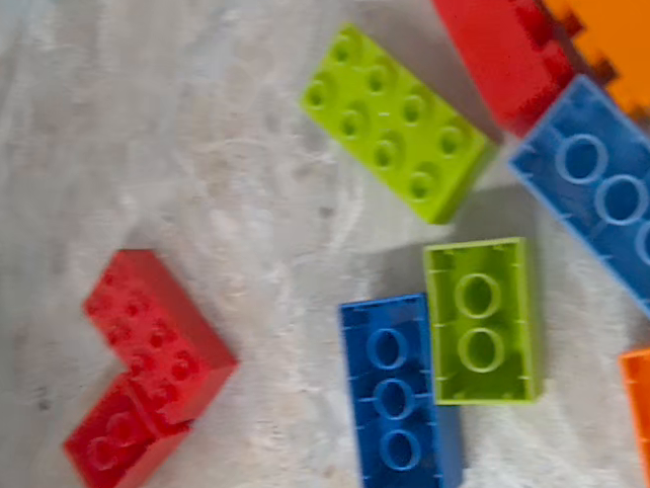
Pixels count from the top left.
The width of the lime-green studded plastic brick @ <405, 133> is 0.03 m.
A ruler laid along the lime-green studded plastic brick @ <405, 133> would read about 0.07 m.
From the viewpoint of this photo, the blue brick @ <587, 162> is 0.20 m away.
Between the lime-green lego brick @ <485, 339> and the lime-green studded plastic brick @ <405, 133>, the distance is 0.07 m.
